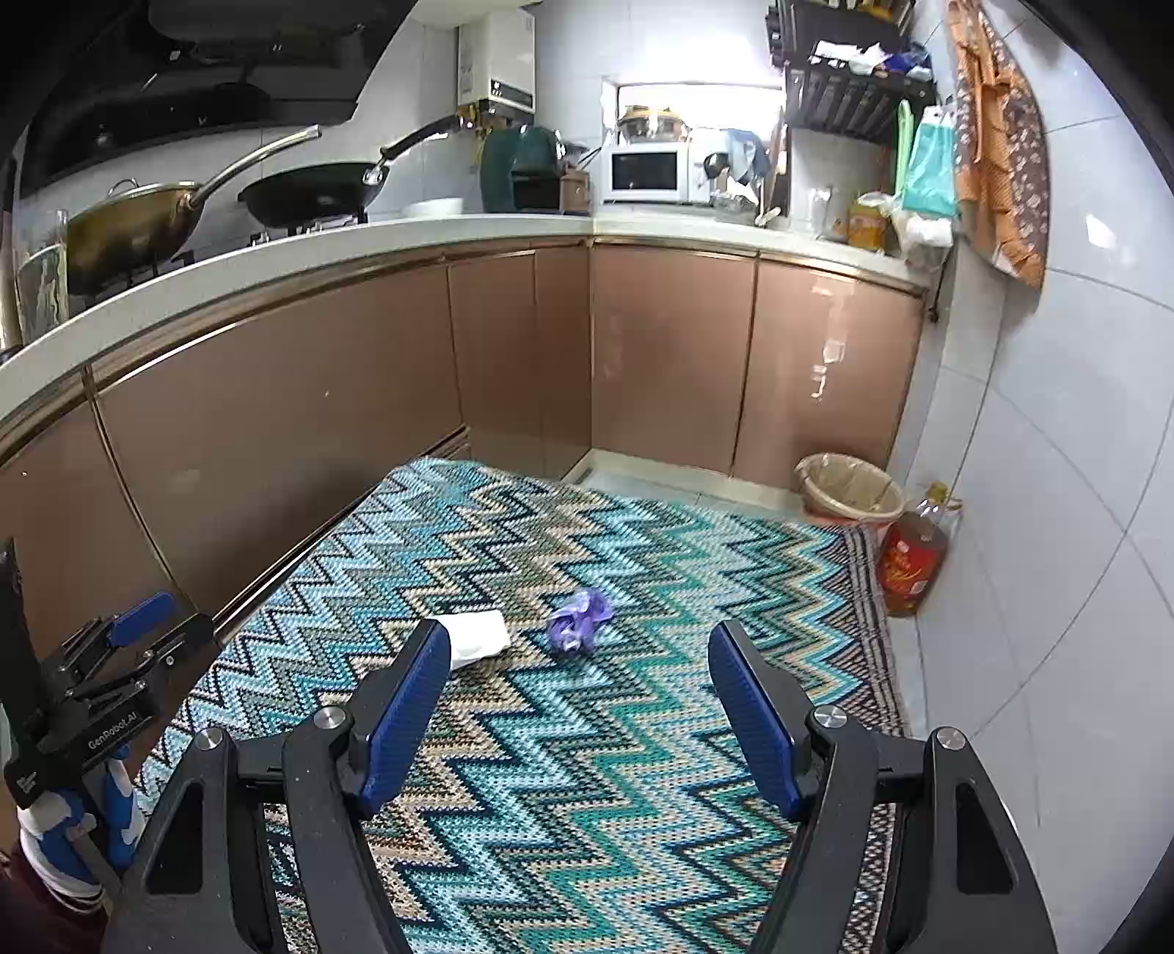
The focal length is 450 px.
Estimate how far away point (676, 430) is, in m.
1.290
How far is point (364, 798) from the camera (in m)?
0.058
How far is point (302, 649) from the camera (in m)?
0.334
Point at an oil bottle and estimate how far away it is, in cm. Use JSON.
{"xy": [910, 561], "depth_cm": 83.9}
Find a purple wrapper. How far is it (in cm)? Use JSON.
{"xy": [580, 620], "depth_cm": 33.5}
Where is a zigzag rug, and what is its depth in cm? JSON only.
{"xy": [588, 771], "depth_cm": 26.3}
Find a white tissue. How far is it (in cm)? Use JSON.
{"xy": [480, 637], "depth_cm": 33.7}
